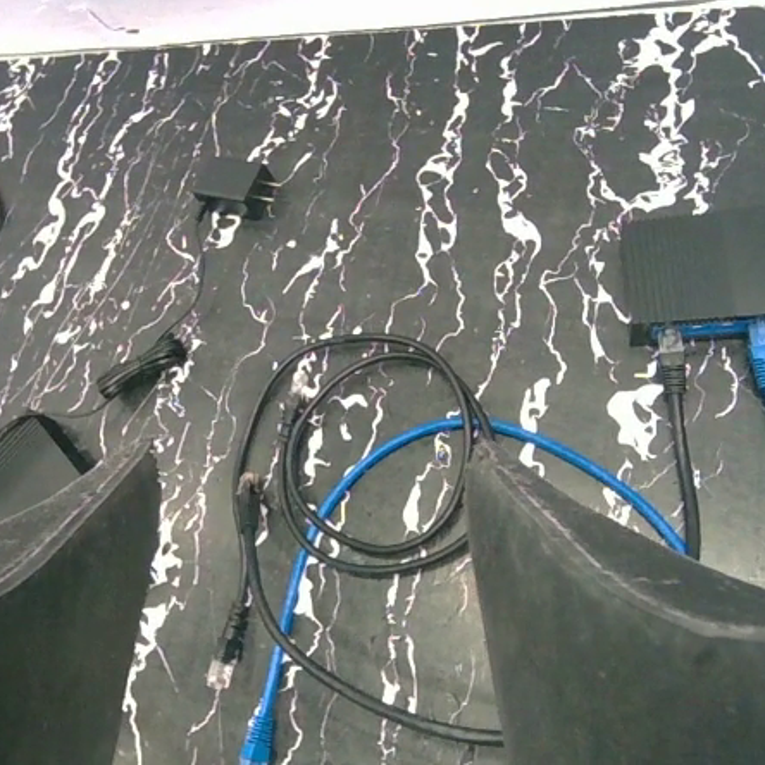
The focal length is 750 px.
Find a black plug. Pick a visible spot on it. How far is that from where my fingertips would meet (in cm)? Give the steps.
Where the fingertips would meet: pixel (282, 447), depth ≈ 14.9 cm
Black plug: pixel (236, 183), depth ≈ 54.2 cm
Forward = object depth − fingertip depth = 54.2 − 14.9 = 39.3 cm
Right of the fingertips ≈ -5.4 cm
Down from the fingertips ≈ -14.5 cm
Total distance = √(forward² + right² + down²) = √(39.3² + (-5.4)² + (-14.5)²) = 42.2 cm
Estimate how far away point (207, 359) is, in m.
0.517
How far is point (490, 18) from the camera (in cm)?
56.4
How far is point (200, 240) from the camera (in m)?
0.562
